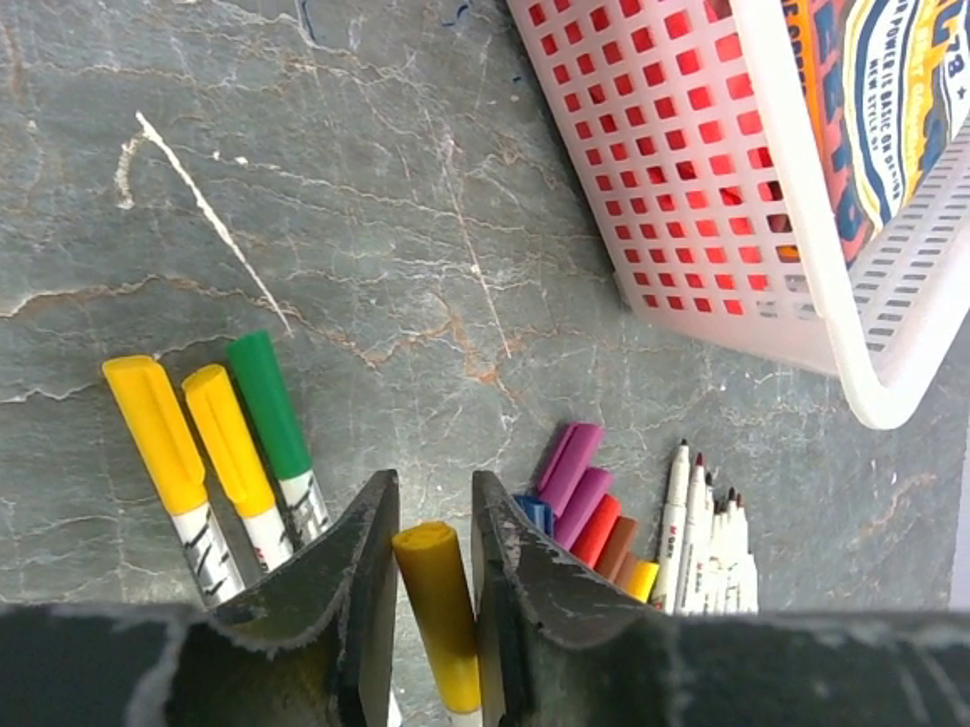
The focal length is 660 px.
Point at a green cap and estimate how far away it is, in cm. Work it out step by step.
Pixel: (253, 360)
Endpoints: (244, 336), (292, 478)
Apparent size = sqrt((292 - 244)^2 + (478 - 336)^2) = 150 px
True size: about 4.1 cm
Distance from the camera = focal length * true size / apparent size = 660 * 4.1 / 150 = 18.0 cm
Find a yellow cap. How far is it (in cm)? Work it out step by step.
Pixel: (208, 392)
Endpoints: (199, 371), (256, 512)
Apparent size = sqrt((256 - 199)^2 + (512 - 371)^2) = 152 px
True size: about 4.1 cm
Distance from the camera = focal length * true size / apparent size = 660 * 4.1 / 152 = 17.8 cm
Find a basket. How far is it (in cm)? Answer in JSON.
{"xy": [696, 163], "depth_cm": 20.3}
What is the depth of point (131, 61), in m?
0.164
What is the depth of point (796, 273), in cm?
19.8
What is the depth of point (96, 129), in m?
0.160
